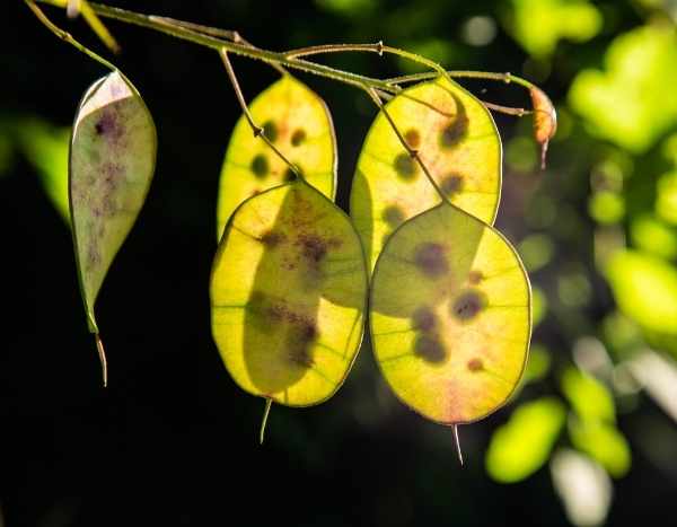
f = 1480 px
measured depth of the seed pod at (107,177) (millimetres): 292
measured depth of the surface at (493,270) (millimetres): 284
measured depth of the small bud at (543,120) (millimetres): 309
